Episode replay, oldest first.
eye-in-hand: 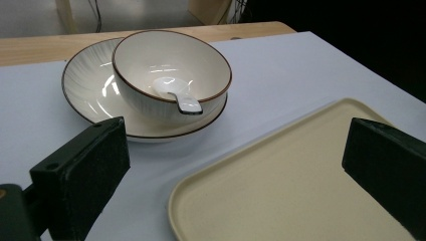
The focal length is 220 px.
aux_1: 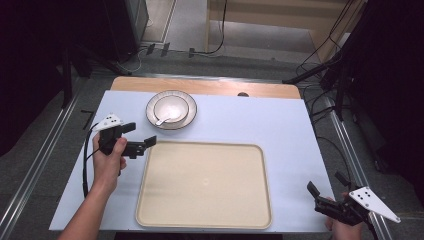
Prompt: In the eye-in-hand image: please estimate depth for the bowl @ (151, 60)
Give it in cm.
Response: ~24.5 centimeters

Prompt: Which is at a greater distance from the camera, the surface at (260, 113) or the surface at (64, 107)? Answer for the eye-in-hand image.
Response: the surface at (260, 113)

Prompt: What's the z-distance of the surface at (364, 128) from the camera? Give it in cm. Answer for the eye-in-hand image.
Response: ~8.3 centimeters

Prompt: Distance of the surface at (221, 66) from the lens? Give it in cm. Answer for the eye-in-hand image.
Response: ~23.7 centimeters

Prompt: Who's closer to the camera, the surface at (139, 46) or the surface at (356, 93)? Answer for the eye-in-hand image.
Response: the surface at (139, 46)

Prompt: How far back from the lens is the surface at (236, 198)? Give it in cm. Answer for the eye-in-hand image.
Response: ~20.8 centimeters

